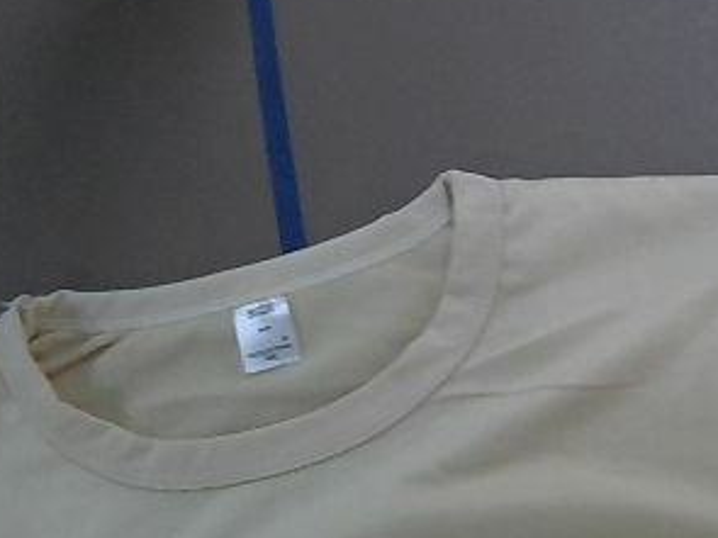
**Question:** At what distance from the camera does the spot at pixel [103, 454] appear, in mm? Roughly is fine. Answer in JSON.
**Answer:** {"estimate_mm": 418}

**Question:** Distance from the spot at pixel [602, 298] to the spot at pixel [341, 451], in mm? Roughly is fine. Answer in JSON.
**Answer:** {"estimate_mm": 107}

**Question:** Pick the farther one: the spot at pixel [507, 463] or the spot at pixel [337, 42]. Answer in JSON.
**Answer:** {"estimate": "spot at pixel [337, 42]"}

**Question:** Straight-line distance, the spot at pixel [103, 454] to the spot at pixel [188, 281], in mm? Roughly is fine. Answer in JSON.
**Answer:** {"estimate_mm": 70}

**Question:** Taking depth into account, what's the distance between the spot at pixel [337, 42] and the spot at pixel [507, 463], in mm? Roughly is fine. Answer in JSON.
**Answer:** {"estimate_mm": 184}

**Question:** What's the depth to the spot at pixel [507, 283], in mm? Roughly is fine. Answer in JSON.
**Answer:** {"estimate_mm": 406}

